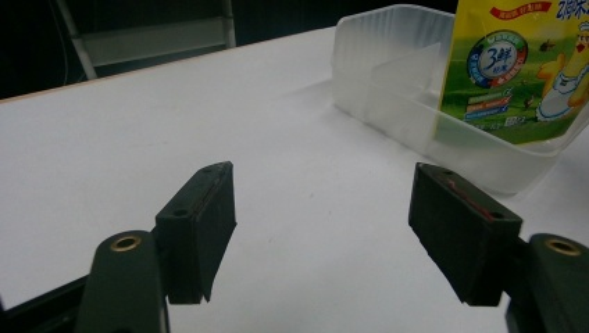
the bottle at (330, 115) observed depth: Not in the image
tray (x, y): (389, 90)
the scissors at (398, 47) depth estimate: Not in frame
